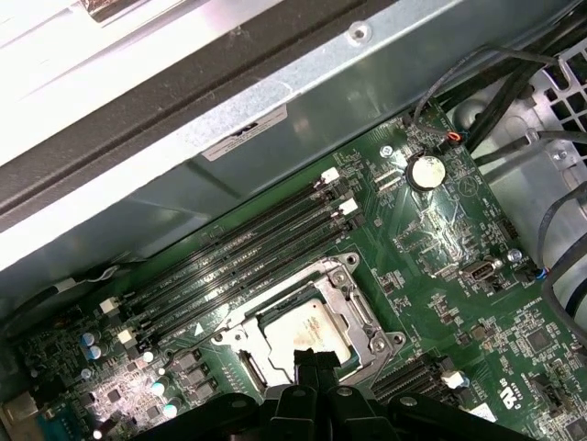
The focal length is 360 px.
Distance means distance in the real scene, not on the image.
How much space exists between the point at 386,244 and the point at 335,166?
5.7cm

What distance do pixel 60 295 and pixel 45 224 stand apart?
0.140 m

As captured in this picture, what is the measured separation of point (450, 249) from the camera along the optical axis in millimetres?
222

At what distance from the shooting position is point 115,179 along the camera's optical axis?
0.246ft

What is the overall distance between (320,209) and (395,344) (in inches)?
3.68

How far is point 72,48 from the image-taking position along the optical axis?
0.815ft

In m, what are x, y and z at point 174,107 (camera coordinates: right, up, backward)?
(-0.024, 0.024, -0.074)

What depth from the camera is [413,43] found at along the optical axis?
12.2cm

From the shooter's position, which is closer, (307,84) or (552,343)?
(307,84)

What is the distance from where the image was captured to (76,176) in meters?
0.074

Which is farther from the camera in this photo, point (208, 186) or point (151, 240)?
point (151, 240)

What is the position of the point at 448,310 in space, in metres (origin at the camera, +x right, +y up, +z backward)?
(0.094, -0.052, -0.221)

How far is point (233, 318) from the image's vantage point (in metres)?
0.221

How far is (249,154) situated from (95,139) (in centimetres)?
7.2

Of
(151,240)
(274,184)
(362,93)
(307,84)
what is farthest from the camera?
(274,184)

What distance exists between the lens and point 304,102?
11.7 cm

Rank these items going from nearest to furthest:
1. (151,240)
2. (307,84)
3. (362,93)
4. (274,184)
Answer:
(307,84) → (362,93) → (151,240) → (274,184)

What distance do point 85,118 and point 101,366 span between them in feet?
0.656

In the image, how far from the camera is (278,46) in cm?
7.4

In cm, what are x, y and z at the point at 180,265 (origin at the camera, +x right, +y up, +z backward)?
(-6.9, -2.5, -22.2)

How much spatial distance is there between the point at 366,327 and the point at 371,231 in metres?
0.058

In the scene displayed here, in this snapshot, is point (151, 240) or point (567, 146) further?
point (567, 146)

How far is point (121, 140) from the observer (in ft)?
0.243
